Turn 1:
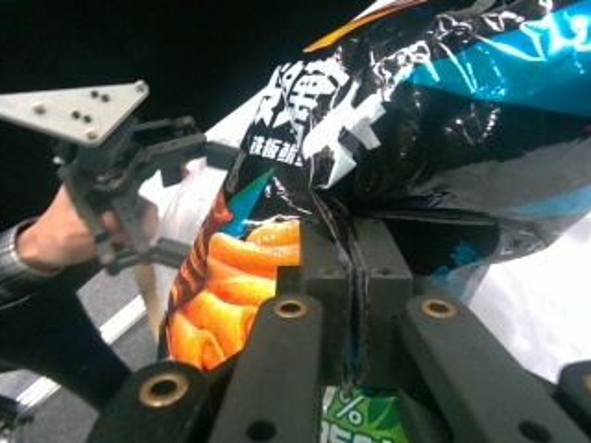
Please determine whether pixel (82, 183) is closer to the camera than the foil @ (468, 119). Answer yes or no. No.
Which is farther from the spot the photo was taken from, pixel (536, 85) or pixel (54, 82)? Pixel (54, 82).
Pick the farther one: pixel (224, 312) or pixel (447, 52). Pixel (224, 312).
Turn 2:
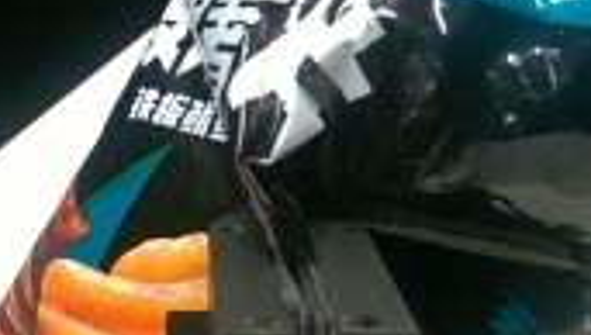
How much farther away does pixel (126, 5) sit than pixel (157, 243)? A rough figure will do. Approx. 121 cm.
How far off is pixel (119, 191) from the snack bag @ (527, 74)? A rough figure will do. Approx. 6 cm.
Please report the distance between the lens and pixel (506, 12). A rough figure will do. Approx. 9 cm.
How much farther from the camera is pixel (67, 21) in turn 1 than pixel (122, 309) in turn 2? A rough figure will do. 89 cm.
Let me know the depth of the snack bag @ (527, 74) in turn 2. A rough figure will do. Approx. 9 cm.
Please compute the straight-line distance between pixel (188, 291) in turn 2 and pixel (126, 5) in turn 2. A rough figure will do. Approx. 129 cm.
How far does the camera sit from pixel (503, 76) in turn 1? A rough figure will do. Approx. 8 cm.
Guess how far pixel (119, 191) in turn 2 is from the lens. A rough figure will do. Approx. 11 cm.
